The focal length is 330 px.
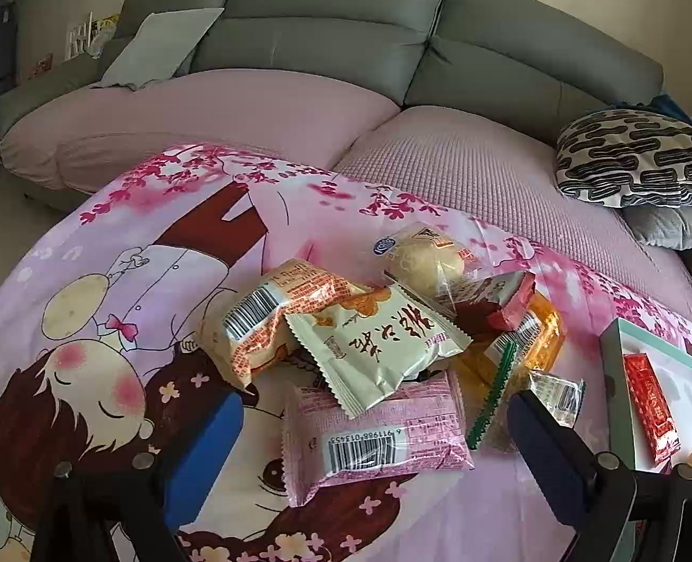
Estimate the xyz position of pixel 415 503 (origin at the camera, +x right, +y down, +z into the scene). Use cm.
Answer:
(3.5, 11.8, 14.0)

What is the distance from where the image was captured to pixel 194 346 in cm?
18.8

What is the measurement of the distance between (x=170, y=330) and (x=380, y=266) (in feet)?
0.477

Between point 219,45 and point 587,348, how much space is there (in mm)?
1218

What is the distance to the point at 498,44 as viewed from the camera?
67.3 cm

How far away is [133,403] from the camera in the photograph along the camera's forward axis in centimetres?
15.5

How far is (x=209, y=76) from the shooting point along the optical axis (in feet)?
2.328

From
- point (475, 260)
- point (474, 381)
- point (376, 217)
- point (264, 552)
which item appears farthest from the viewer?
point (376, 217)

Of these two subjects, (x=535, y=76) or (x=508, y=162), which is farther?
(x=535, y=76)

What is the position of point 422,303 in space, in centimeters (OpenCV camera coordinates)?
(4.9, 1.4, 20.5)

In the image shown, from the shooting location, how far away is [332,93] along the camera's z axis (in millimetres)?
665

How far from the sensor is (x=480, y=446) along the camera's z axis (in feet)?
0.541

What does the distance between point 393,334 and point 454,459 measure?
7.6cm

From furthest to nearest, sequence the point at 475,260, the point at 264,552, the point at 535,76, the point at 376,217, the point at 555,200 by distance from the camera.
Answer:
the point at 535,76 → the point at 555,200 → the point at 376,217 → the point at 475,260 → the point at 264,552

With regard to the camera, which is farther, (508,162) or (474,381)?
(508,162)

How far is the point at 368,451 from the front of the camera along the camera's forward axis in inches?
5.20

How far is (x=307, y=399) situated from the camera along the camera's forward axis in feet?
0.495

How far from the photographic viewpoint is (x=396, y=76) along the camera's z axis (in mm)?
770

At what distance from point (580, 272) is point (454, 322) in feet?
0.738

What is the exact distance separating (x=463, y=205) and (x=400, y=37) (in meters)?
0.701

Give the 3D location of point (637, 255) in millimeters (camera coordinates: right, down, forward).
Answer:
(453, -51, 356)

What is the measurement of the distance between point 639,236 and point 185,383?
2.085ft

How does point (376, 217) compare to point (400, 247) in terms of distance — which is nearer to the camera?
point (400, 247)
